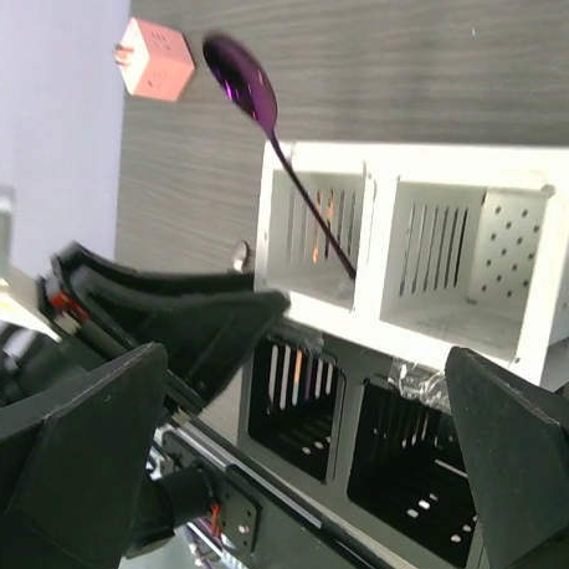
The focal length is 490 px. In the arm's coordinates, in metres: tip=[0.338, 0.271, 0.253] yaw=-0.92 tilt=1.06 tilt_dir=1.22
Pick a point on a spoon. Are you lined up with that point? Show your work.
Spoon: pixel (240, 75)
Spot straight below the gripper: (555, 313)
Gap right in the image ≈ -0.084 m
Gap up in the image ≈ 0.119 m
Image right, in the arm's axes = (cos(yaw), sin(yaw)) = (cos(-0.92), sin(-0.92)) = (0.606, -0.796)
Image up, in the arm's axes = (-sin(yaw), cos(yaw)) = (0.796, 0.606)
Move = gap right · image right + gap up · image up = -0.084 · (0.606, -0.796) + 0.119 · (0.796, 0.606) = (0.044, 0.139) m
Goal = tip + move = (0.338, 0.271) + (0.044, 0.139) = (0.382, 0.410) m
Length of the move = √(0.044² + 0.139²) = 0.146 m
Lined up (within 0.02 m)? 0.146 ≥ 0.02, so no
